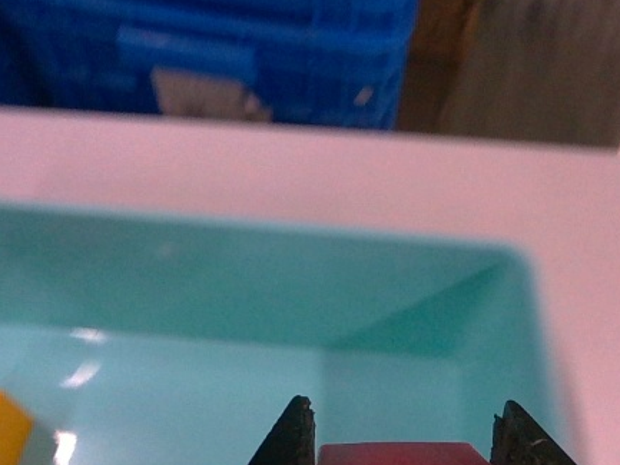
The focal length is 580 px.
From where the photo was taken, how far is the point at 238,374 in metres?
0.308

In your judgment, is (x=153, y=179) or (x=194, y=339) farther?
(x=153, y=179)

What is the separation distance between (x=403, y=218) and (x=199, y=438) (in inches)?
7.57

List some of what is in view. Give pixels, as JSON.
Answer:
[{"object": "blue box", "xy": [241, 298]}]

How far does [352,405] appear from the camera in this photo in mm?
297

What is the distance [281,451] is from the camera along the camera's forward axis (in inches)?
3.14

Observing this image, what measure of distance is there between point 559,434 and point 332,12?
32.6cm

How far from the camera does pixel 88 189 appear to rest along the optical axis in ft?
1.311

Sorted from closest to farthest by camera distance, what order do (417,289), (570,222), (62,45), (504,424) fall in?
(504,424) < (417,289) < (570,222) < (62,45)

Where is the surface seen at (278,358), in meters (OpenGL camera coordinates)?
(-0.017, -0.069, -0.313)

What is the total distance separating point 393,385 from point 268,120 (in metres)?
0.275

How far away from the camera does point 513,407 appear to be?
8.9cm

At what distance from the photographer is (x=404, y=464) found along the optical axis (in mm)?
86

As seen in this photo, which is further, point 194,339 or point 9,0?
point 9,0

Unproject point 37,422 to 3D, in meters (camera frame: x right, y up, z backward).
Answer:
(-0.136, -0.096, -0.293)

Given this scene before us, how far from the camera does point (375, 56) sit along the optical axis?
1.419 ft

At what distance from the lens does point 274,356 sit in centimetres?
31.4

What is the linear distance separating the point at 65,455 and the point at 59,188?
18.8 cm
